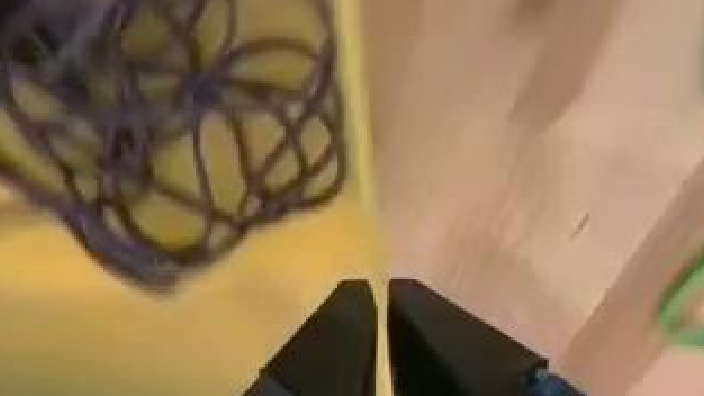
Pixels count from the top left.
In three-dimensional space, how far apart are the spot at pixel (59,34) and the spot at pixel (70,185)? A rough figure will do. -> 38 mm
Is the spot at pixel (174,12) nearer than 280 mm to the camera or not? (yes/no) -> yes
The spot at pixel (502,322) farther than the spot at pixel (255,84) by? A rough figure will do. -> 40 mm
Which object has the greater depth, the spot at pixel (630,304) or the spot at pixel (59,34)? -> the spot at pixel (630,304)
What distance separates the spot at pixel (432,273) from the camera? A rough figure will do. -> 191 mm
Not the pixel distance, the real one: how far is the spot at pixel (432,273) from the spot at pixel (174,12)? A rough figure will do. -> 92 mm
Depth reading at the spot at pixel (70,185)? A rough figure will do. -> 172 mm
